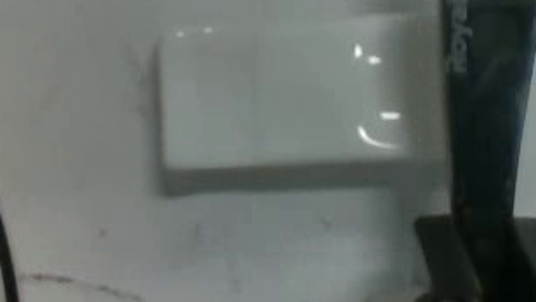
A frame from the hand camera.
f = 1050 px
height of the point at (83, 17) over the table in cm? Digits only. 0.0
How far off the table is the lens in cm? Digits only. 22.4
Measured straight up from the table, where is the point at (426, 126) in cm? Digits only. 1.6
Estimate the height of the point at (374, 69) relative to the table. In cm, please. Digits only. 1.5
